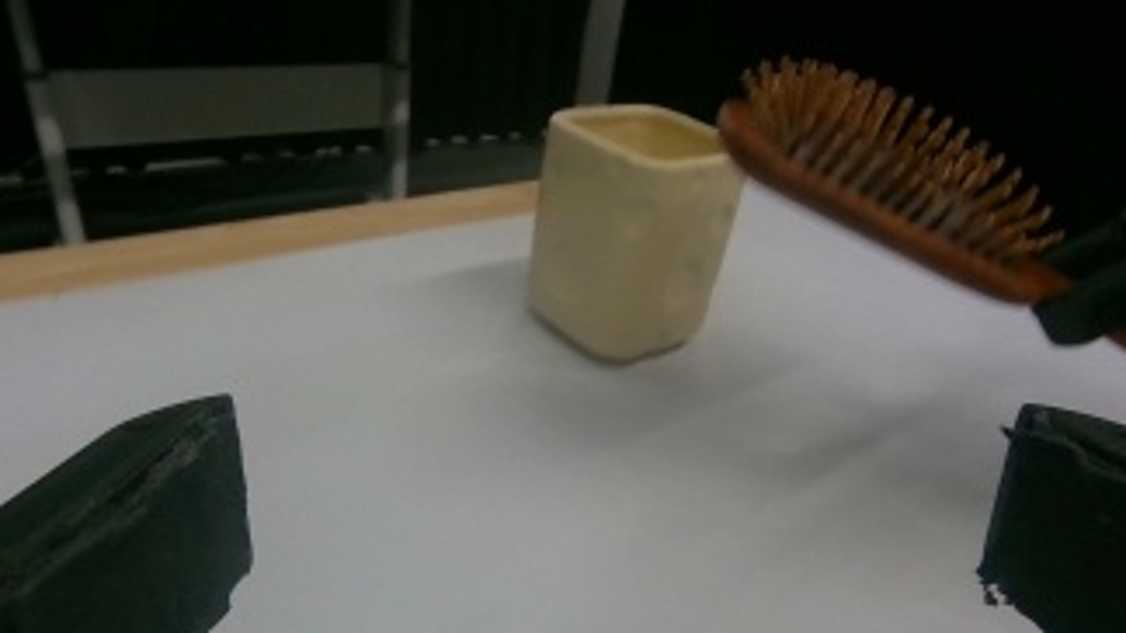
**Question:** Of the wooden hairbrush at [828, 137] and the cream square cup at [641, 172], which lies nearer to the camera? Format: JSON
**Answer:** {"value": "wooden hairbrush"}

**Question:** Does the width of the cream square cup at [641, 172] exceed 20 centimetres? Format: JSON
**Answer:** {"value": false}

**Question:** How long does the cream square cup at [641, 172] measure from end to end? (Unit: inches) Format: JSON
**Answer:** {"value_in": 5.7}

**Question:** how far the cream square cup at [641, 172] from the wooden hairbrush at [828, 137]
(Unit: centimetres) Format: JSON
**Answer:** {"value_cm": 8.8}

